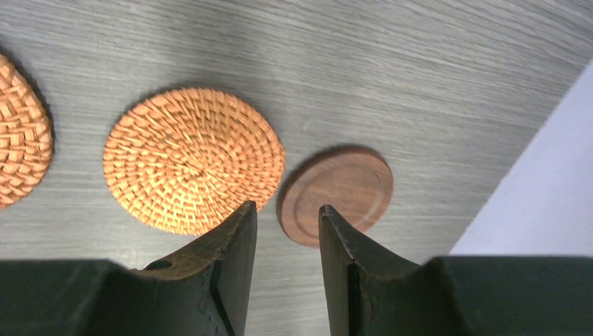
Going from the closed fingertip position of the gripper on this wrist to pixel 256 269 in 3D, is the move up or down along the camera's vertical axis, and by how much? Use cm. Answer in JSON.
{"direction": "down", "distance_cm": 6.2}

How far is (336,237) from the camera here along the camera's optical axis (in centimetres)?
9.7

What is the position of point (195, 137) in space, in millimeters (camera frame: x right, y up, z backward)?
(-52, 18, -162)

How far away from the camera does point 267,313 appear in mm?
288

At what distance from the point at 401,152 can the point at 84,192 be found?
204mm

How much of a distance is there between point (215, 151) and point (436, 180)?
0.590ft

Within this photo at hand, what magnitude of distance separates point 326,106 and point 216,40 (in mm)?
72

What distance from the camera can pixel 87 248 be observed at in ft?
0.62

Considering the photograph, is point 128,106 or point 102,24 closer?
point 102,24

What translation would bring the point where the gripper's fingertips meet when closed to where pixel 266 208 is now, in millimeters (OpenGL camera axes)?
(-15, -8, -65)

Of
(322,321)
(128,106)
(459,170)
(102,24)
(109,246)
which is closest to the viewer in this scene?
(102,24)

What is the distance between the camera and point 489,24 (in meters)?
0.18

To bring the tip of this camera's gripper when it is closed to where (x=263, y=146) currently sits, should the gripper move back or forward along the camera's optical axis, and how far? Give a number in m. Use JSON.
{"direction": "forward", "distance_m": 0.028}

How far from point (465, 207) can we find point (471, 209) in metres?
0.01

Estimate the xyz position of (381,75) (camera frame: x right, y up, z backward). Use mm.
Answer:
(53, 57, -180)

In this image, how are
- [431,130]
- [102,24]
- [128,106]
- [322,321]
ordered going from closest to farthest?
[102,24] → [128,106] → [431,130] → [322,321]

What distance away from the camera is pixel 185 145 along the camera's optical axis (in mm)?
162

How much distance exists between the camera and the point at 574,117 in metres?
0.25

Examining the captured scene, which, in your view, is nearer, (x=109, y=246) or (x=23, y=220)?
(x=23, y=220)

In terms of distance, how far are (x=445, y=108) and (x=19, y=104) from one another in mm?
237

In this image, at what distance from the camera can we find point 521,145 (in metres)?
0.26

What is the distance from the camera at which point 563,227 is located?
0.832 feet

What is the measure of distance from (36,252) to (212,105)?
14.3cm

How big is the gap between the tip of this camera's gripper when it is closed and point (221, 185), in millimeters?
54

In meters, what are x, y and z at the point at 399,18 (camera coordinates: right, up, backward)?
(0.058, 0.084, -0.164)

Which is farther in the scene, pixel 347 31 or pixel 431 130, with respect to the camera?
pixel 431 130

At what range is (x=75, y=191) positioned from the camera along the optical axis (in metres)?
0.17
